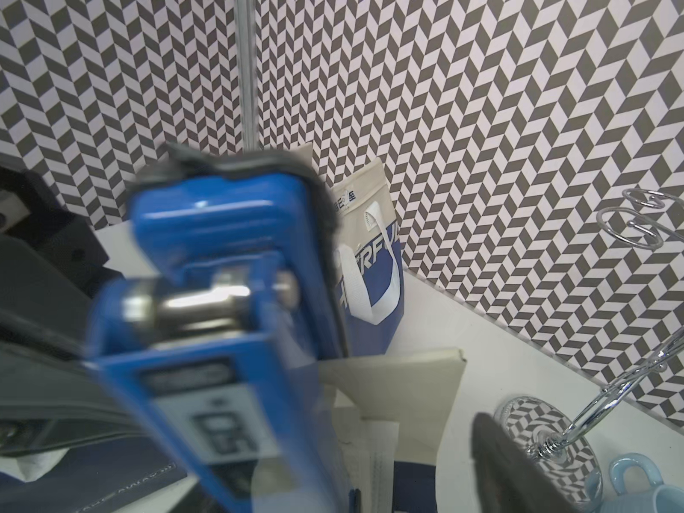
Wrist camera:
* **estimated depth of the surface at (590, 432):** 0.460 meters
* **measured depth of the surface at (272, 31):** 0.617 meters
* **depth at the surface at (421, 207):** 0.584 meters
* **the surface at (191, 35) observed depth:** 0.596 meters
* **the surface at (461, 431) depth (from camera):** 0.422 meters
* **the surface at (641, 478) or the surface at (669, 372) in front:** The surface at (641, 478)
